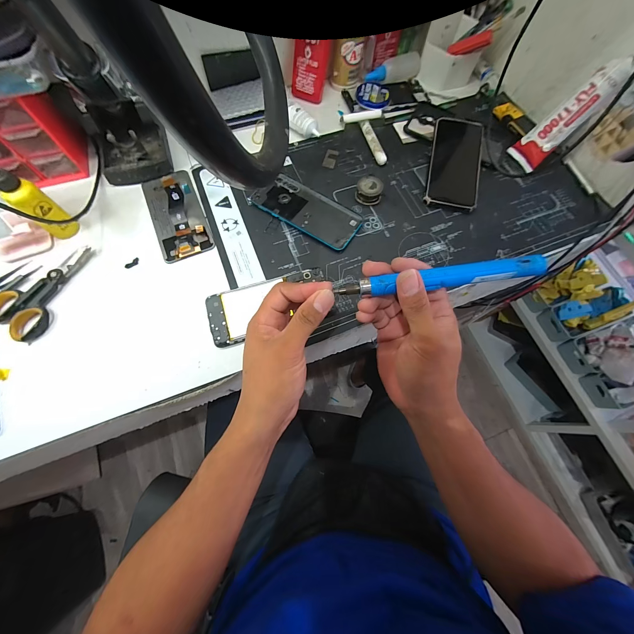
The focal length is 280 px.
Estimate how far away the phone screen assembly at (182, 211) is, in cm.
39.9
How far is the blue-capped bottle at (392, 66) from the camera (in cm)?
52.8
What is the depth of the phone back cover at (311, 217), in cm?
42.3
